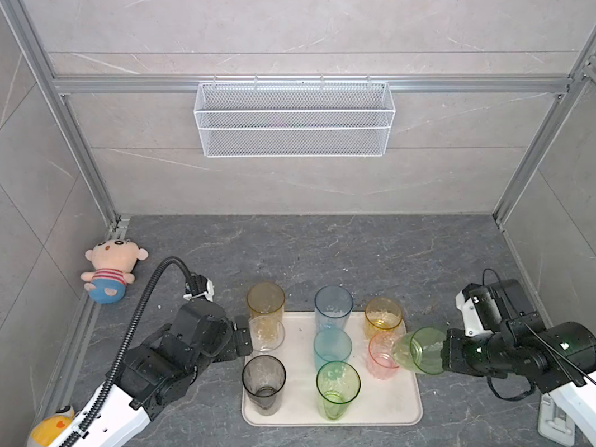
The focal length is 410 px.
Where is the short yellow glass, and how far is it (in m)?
(386, 314), 0.956 m
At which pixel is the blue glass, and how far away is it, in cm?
(334, 303), 86.5 cm
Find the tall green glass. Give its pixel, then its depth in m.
(335, 385), 0.767 m
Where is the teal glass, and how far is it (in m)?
(329, 344), 0.963 m
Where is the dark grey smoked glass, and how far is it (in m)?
(263, 386), 0.887 m
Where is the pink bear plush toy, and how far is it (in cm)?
(114, 261), 103.8 cm
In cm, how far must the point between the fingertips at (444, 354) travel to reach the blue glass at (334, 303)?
23.6
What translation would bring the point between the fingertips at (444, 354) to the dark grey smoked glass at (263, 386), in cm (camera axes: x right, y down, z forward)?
-34.0, 10.6, 14.4
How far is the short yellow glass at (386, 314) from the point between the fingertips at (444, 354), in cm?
22.4
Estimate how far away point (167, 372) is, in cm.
50.8
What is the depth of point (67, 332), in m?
1.043
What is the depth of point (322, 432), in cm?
84.0
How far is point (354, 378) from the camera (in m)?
0.770
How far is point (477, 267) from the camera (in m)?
1.124
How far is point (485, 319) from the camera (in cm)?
57.7
